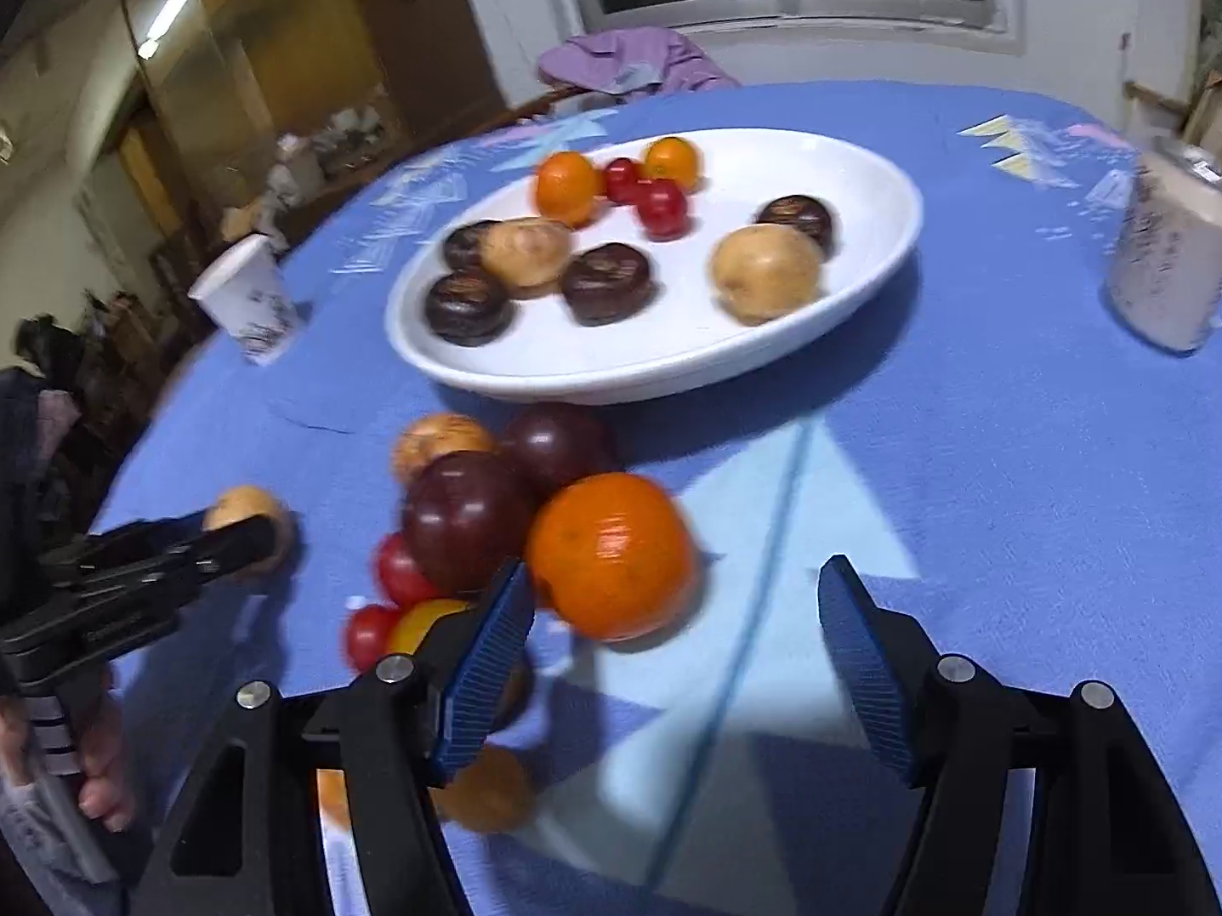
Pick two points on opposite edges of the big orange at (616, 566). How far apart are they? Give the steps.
Real span: about 4.4 cm
Edge pixels: (582, 479), (643, 636)
Apparent span = sqrt((643 - 582)^2 + (636 - 479)^2) = 168 px
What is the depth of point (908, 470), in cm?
16.2
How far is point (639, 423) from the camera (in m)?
0.196
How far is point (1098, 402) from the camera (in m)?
0.160
